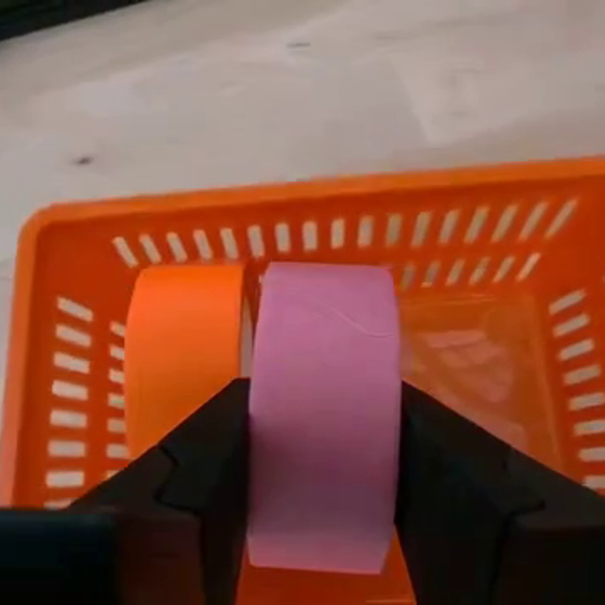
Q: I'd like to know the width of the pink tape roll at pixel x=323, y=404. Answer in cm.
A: about 2.4 cm
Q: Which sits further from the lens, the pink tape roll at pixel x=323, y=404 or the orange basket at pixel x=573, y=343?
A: the orange basket
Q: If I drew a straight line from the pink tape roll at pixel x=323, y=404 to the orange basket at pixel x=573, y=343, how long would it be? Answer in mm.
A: about 100 mm
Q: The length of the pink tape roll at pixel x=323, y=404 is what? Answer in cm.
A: about 5.6 cm
